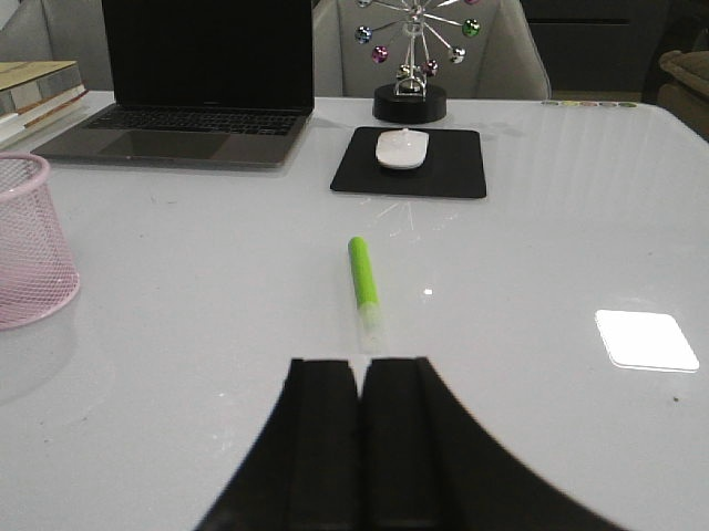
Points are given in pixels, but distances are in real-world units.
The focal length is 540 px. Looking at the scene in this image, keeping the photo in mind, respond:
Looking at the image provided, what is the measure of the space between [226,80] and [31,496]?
0.634 m

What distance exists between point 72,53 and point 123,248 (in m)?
0.871

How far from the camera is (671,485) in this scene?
0.919 ft

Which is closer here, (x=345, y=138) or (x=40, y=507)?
(x=40, y=507)

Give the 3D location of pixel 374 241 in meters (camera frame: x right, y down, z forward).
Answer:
(0.022, -0.010, 0.488)

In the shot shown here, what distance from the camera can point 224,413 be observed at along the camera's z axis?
12.67 inches

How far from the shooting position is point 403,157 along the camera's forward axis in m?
0.602

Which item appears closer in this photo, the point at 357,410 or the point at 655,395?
the point at 357,410

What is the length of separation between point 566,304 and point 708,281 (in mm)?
124

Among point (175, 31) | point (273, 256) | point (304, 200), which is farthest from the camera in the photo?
point (175, 31)

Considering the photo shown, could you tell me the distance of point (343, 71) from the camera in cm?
103.1

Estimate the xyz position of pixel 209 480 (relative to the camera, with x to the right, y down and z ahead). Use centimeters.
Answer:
(-7.3, 11.8, 28.4)

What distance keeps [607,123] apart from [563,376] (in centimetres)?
52.9

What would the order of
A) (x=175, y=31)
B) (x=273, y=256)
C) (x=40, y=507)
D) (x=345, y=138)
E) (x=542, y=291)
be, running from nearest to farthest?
(x=40, y=507), (x=542, y=291), (x=273, y=256), (x=345, y=138), (x=175, y=31)

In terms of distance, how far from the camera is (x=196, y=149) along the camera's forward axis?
2.152 ft

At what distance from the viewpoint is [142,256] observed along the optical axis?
470 mm

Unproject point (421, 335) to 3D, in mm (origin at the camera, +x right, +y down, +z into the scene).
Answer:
(49, 58, 380)

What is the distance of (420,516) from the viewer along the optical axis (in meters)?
0.075

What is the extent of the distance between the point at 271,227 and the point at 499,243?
0.683 ft

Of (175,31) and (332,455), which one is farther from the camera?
(175,31)

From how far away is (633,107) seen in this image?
810 millimetres

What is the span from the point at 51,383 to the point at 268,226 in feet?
0.753

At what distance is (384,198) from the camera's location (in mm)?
563
